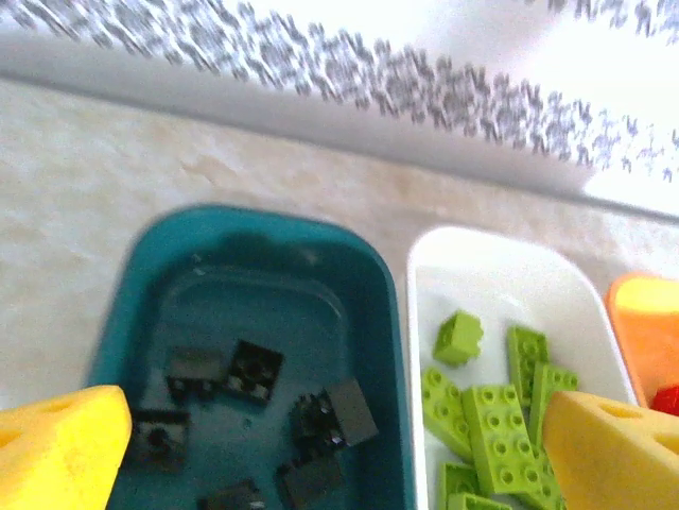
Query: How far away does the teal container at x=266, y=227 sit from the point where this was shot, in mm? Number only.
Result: 284
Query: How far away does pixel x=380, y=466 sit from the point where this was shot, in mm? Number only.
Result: 236
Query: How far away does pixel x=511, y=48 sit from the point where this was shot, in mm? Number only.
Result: 361
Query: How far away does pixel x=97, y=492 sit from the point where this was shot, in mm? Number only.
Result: 83
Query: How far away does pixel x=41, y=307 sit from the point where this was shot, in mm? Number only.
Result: 272
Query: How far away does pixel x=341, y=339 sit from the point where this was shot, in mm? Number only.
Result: 311
